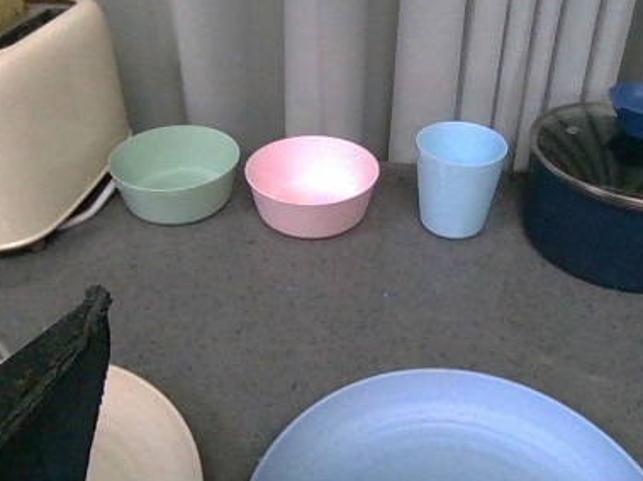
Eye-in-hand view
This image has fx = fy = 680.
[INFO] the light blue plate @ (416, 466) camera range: 15.2in
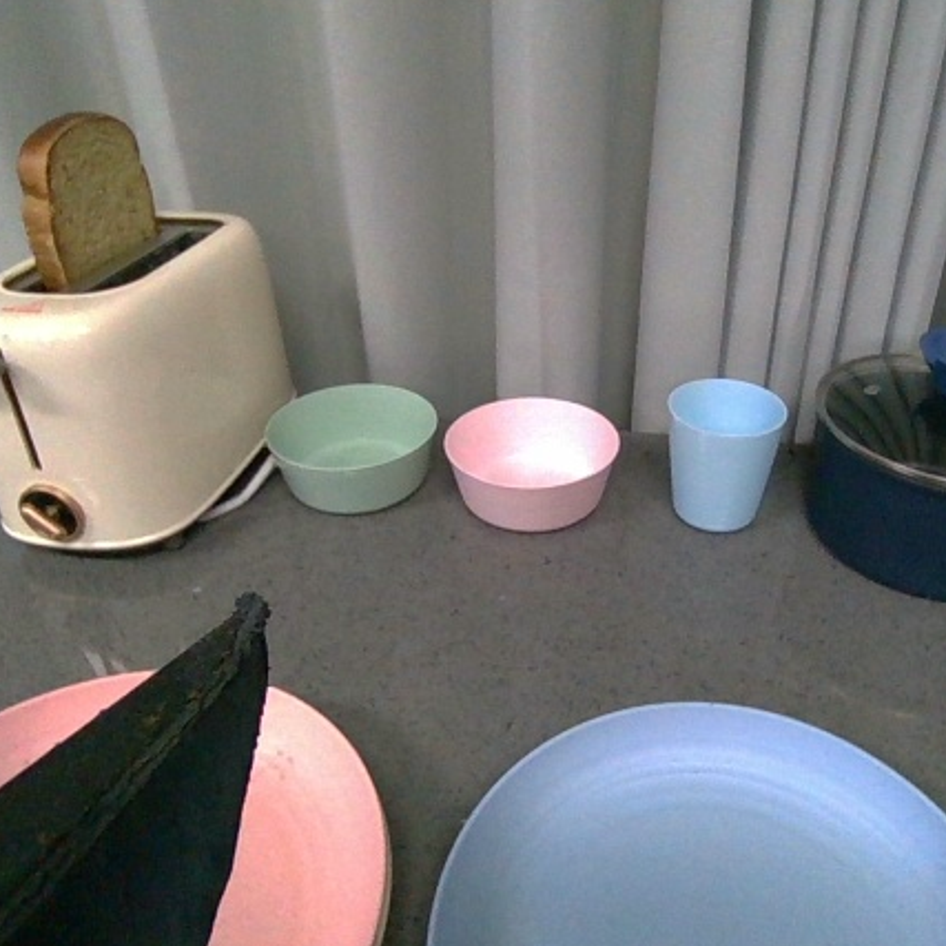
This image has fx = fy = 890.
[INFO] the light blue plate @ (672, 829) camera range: 15.2in
